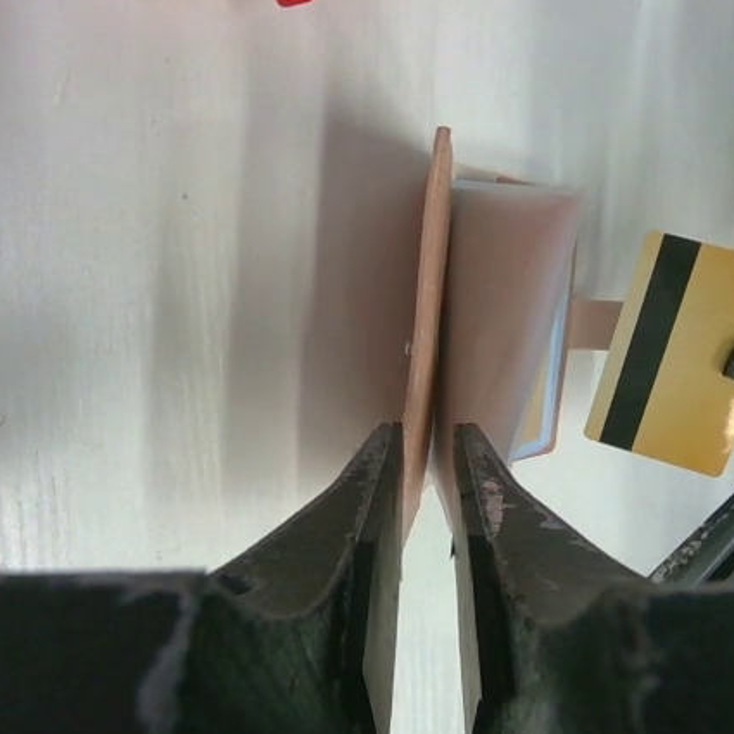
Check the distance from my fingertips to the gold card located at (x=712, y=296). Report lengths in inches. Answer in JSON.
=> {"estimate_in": 6.1}
